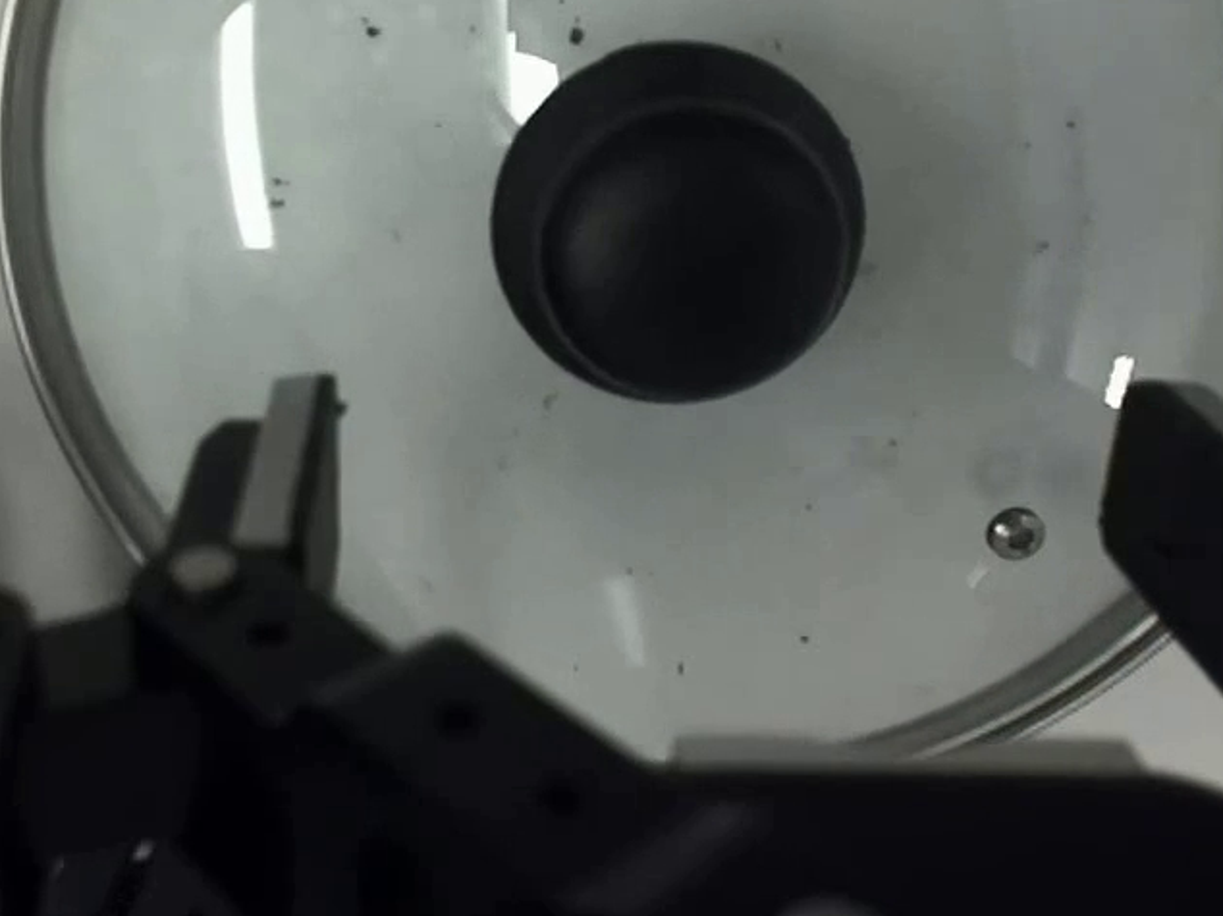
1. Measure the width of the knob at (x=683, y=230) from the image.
approx. 2.3in
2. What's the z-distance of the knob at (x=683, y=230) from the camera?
approx. 8.3in
